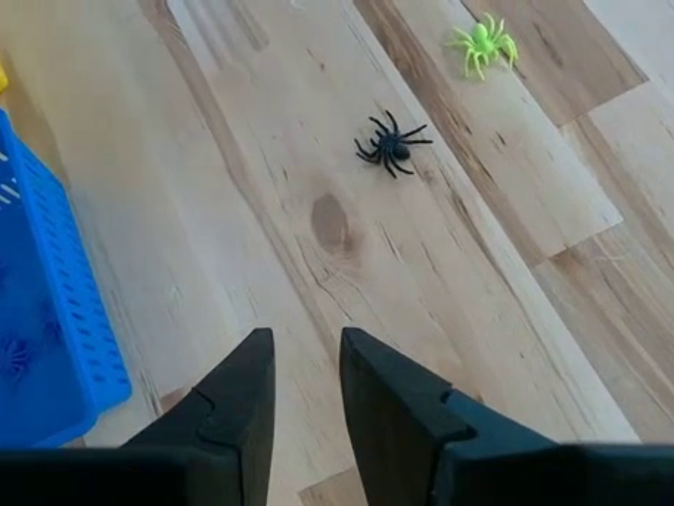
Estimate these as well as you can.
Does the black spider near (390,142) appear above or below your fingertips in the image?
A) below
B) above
B
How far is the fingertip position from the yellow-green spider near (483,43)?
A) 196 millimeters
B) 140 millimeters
A
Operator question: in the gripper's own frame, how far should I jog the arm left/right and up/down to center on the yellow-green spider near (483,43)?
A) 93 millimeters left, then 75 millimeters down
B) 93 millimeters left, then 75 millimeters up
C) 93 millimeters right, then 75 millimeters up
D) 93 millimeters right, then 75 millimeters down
C
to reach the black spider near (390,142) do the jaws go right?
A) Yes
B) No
A
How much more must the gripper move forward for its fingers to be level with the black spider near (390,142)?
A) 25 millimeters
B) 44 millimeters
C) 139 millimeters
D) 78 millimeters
C
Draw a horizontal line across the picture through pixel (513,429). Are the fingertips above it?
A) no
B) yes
B
